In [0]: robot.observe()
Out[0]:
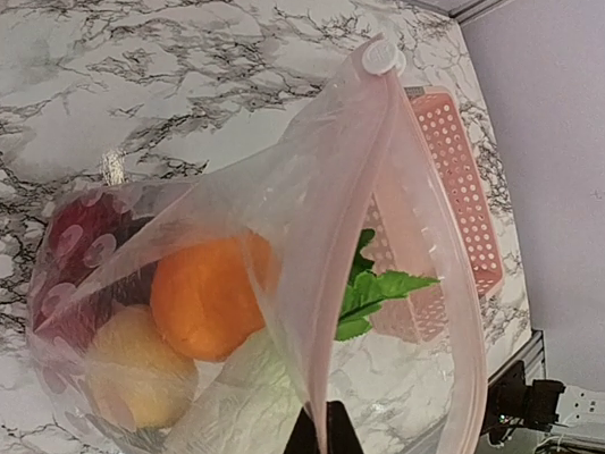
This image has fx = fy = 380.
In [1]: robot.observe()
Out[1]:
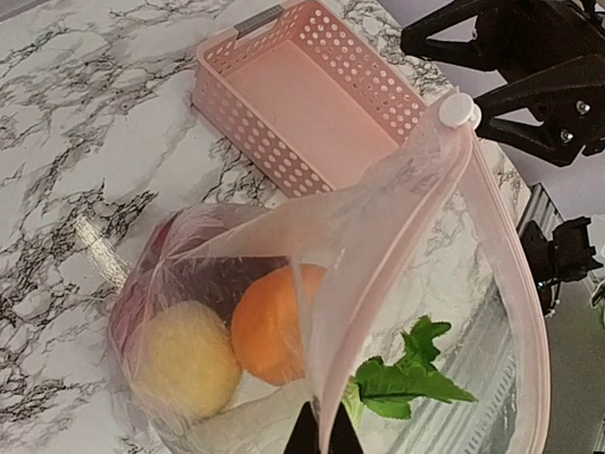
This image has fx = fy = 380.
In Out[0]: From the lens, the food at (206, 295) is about 7.6 inches away.
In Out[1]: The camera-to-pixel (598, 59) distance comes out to 5.0 inches.
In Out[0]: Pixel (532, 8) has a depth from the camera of 22.9 inches.
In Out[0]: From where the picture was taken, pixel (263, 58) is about 17.0 inches away.
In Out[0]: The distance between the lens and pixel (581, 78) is 21.4 inches.
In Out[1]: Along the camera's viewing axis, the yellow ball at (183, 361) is 7.6 inches out.
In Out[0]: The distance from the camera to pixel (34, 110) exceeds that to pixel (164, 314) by 4.0 inches.
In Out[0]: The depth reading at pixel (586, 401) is 16.6 inches.
